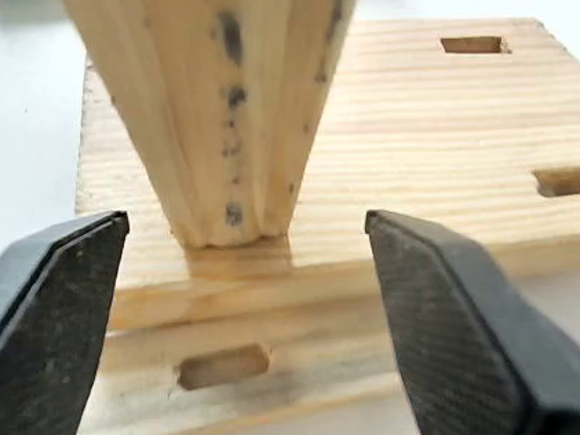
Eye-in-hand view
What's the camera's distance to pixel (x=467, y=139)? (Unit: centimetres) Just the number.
15.0
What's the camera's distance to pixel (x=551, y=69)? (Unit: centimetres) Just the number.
18.3
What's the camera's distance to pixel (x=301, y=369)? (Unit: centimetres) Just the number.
13.2
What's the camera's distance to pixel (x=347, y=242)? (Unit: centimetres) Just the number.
12.0
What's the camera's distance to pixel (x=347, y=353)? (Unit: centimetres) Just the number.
13.4
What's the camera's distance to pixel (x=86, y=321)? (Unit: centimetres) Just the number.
7.8
